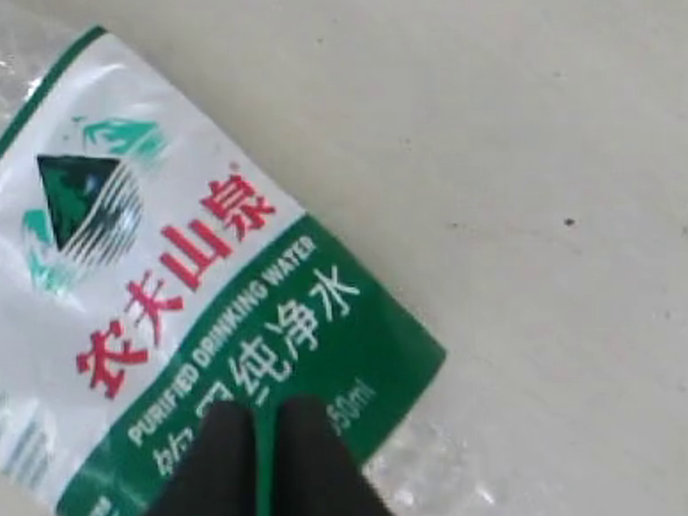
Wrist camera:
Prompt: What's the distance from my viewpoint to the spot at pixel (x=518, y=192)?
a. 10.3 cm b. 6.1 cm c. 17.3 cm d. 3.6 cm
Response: c

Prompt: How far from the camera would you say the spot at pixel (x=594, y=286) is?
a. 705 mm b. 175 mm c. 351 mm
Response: b

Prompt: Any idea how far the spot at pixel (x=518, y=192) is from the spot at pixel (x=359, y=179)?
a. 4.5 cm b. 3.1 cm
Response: b

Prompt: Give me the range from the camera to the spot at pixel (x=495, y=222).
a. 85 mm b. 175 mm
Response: b

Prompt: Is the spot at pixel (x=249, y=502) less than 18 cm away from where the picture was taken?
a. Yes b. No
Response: a

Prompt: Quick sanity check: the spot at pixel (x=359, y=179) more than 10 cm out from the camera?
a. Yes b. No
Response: a

